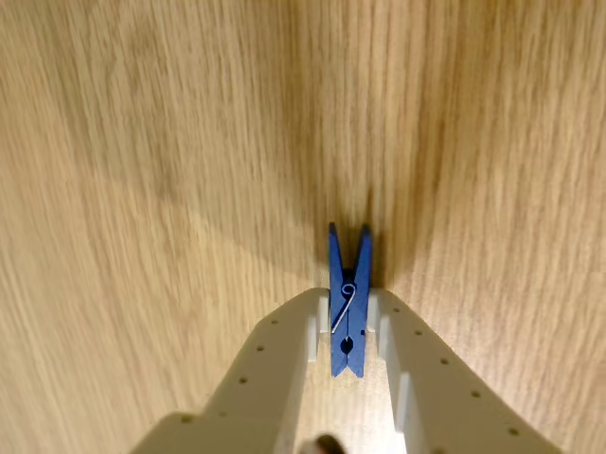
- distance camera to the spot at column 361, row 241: 11.2 centimetres
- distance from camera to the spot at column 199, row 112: 11.0 centimetres
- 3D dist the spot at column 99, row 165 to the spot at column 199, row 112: 3.9 centimetres
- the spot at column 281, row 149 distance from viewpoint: 10.9 centimetres
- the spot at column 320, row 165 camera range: 10.9 centimetres
